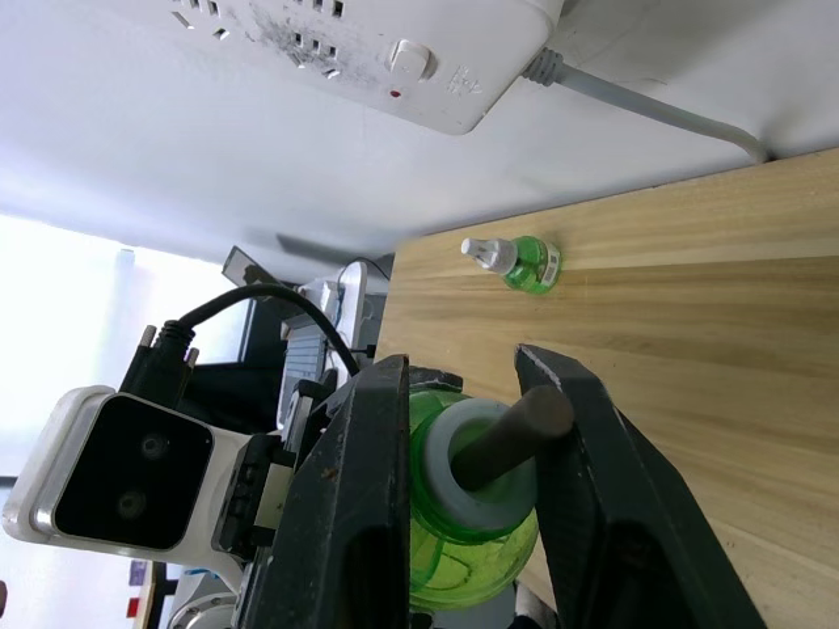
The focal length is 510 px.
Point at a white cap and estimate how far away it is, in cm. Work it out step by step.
Pixel: (496, 254)
Opposite edges: (463, 244), (515, 261)
Apparent span = √((515 - 463)² + (261 - 244)²) = 55 px
Real span ≈ 4.3 cm
Depth = focal length · real span / apparent span = 510 · 4.3 / 55 = 39.9 cm
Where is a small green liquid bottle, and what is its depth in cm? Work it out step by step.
Pixel: (528, 262)
Opposite edges: (461, 247), (559, 272)
Apparent span = √((559 - 461)² + (272 - 247)²) = 101 px
Real span ≈ 8.0 cm
Depth = focal length · real span / apparent span = 510 · 8.0 / 101 = 40.4 cm
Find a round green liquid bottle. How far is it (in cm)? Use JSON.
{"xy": [462, 564], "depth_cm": 9.3}
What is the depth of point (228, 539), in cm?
15.2
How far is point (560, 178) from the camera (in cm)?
41.7
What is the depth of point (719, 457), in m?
0.26
